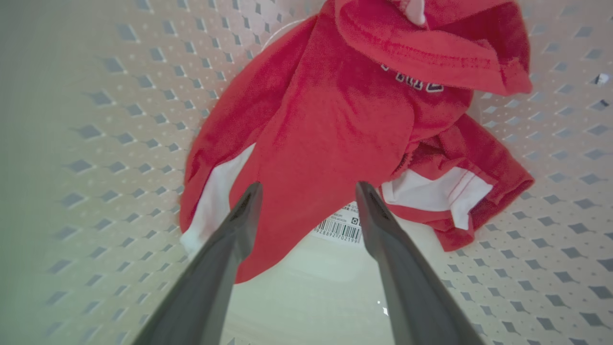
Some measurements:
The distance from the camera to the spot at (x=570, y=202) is 10.6 centimeters.
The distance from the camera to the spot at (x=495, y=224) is 14.2 centimeters.
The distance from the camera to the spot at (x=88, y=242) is 8.9 centimeters.
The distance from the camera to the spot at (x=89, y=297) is 9.3 centimeters.
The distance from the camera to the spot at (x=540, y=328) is 10.8 centimeters.
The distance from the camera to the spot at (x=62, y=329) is 8.2 centimeters.
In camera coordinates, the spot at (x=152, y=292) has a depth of 13.2 centimeters.
